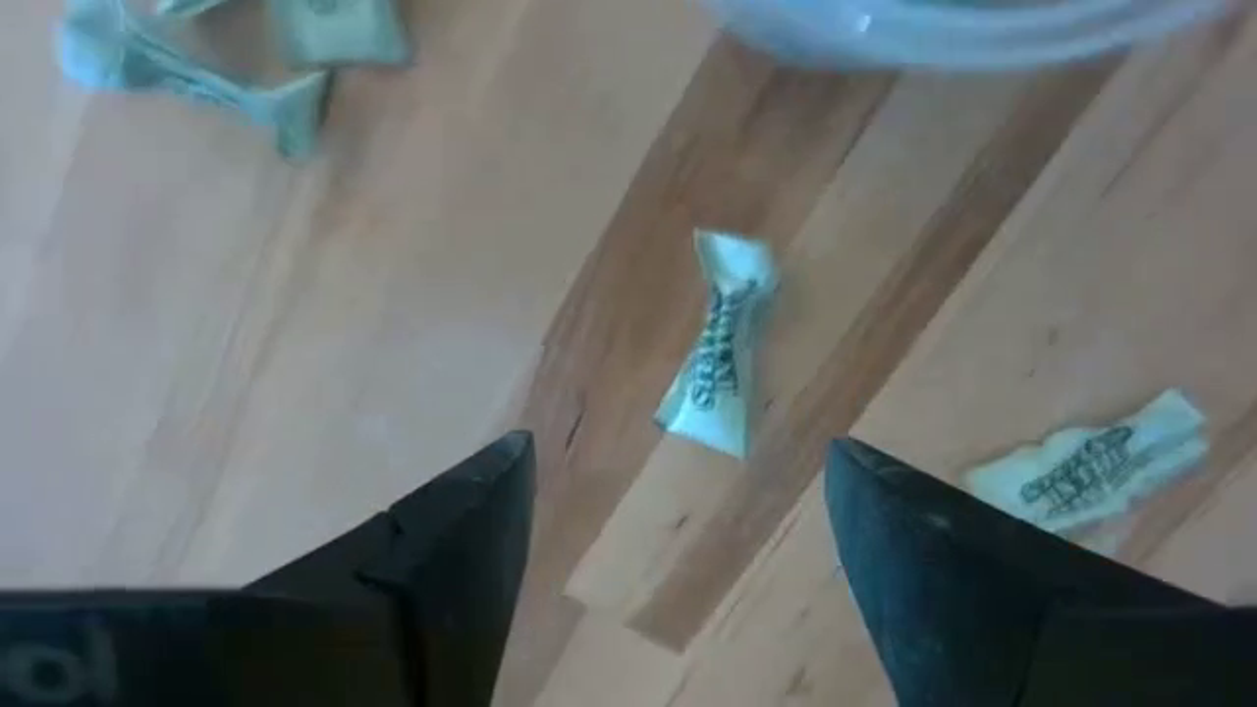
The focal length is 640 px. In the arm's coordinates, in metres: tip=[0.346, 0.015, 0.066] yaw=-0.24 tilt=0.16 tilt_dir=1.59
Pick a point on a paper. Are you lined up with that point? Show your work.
Paper: at (704, 409)
Spot straight below the gripper: (680, 381)
Gap right in the picture ~ 0.006 m
Gap up in the picture ~ -0.008 m
Picture right, in the arm's axes = (cos(yaw), sin(yaw)) = (cos(-0.24), sin(-0.24)) = (0.971, -0.238)
Picture up, in the arm's axes = (-sin(yaw), cos(yaw)) = (0.238, 0.971)
Move = gap right * picture right + gap up * picture up = 0.006 * (0.971, -0.238) + (-0.008) * (0.238, 0.971) = (0.004, -0.009) m
Target = tip + move = (0.346, 0.015) + (0.004, -0.009) = (0.350, 0.006) m
Length of the move = sqrt(0.004**2 + (-0.009)**2) = 0.010 m
Lined up (within 0.02 m)? 0.010 < 0.02, so yes
